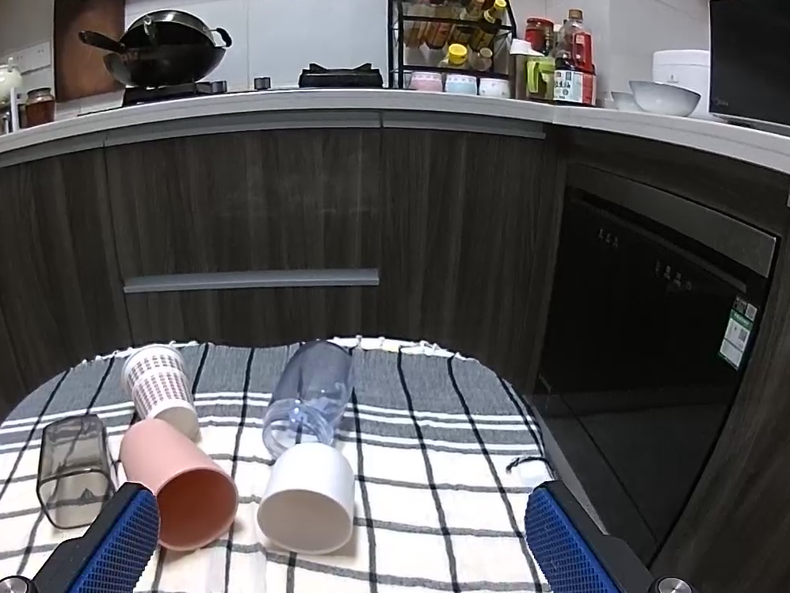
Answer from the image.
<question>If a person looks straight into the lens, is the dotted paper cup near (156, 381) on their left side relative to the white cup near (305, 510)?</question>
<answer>no</answer>
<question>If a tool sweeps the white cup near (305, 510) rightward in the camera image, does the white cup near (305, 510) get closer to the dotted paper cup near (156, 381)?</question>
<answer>no</answer>
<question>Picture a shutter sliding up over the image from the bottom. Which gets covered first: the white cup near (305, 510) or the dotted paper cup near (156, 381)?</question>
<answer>the white cup</answer>
